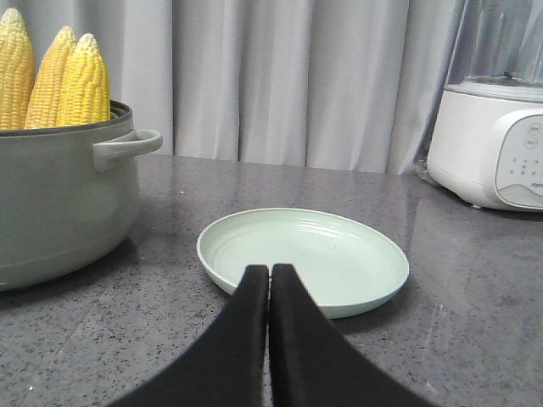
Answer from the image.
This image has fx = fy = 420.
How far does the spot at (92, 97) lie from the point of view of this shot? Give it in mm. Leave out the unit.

411

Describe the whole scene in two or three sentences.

A large grey-green pot with yellow corn cobs sticking out of it stands on the left of a speckled grey-brown counter, and a shallow pale green dish lies in the middle. A white appliance with a clear upper part is at the back right, in front of a pale, vertically panelled backdrop. Two dark gripper fingers reach in from the bottom of the view.

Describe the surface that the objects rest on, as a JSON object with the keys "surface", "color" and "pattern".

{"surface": "countertop", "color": "grey-brown", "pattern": "speckled"}

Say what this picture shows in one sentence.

A pale green plate sits on a speckled countertop between a grey pot holding corn cobs and a white appliance, with dark gripper fingers in the foreground.

